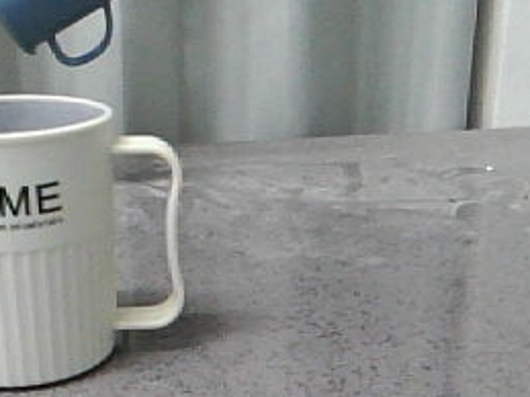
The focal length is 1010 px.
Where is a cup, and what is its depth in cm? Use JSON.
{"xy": [5, 177], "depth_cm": 34.6}
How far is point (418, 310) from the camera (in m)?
0.451
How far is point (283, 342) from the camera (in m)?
0.421
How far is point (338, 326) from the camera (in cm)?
43.6
